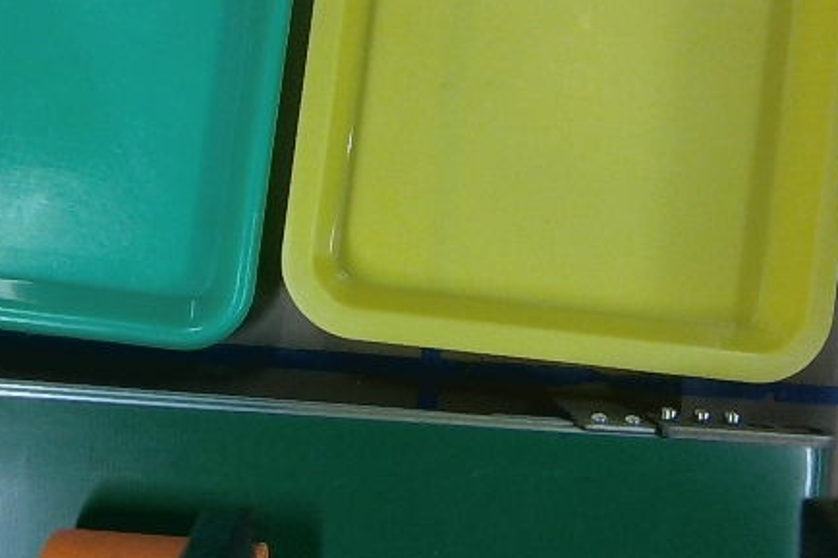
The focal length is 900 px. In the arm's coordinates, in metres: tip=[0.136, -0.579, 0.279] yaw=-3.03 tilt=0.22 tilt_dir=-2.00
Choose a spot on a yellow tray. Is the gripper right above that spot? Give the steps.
Yellow tray: at (586, 53)
Going straight down, the gripper lands at: (415, 364)
Error right in the image: about 0.087 m
Error up in the image: about 0.152 m
Image right, in the arm's axes = (cos(yaw), sin(yaw)) = (cos(-3.03), sin(-3.03)) = (-0.994, -0.111)
Image up, in the arm's axes = (-sin(yaw), cos(yaw)) = (0.111, -0.994)
Move = error right * image right + error up * image up = 0.087 * (-0.994, -0.111) + 0.152 * (0.111, -0.994) = (-0.070, -0.161) m
Target = tip + move = (0.136, -0.579) + (-0.070, -0.161) = (0.066, -0.740) m
Length of the move = sqrt((-0.070)^2 + (-0.161)^2) = 0.176 m
Lined up (within 0.02 m)? 0.176 >= 0.02, so no
